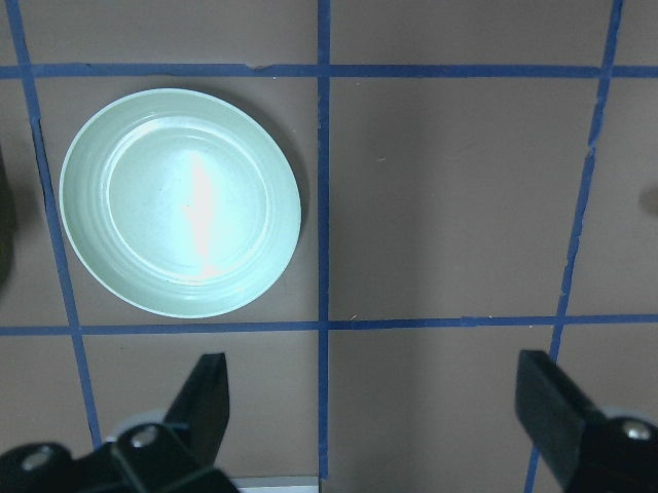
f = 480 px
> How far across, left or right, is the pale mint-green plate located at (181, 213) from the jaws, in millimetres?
Left: 154 mm
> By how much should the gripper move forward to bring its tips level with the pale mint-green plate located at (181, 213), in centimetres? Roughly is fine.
Approximately 27 cm
